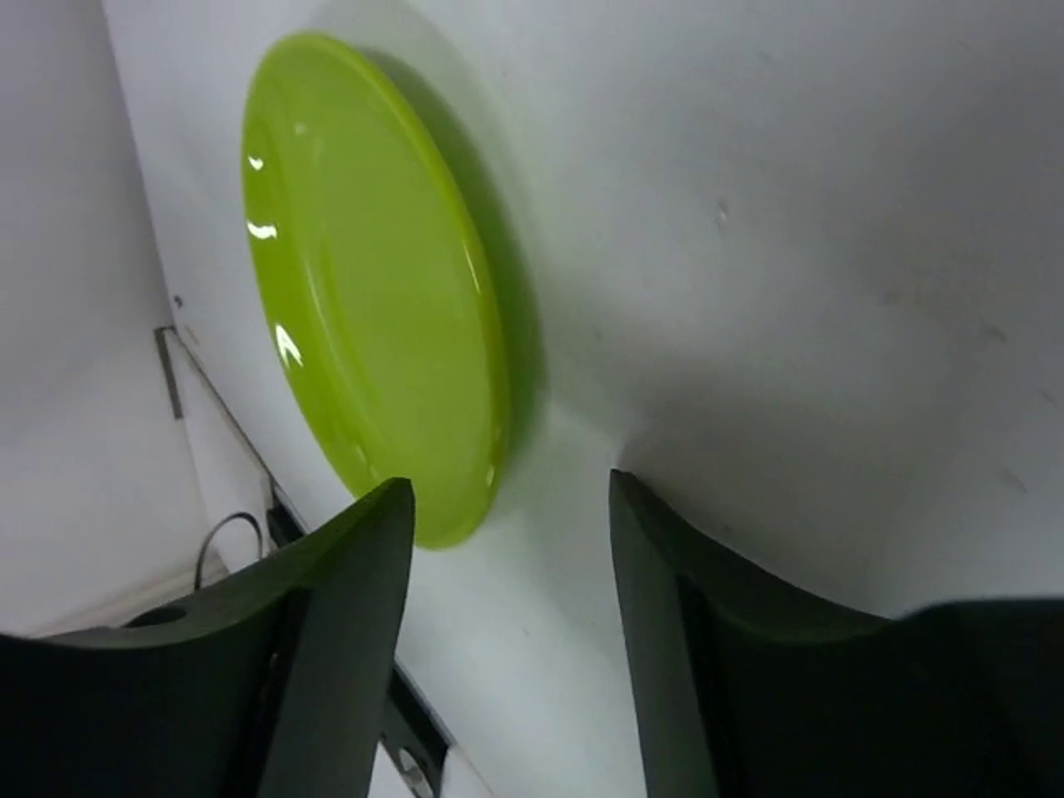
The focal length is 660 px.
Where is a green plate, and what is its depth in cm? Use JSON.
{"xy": [371, 270], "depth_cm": 20.0}
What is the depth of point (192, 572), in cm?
69.6
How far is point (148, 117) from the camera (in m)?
0.361
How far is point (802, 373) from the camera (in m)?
0.104
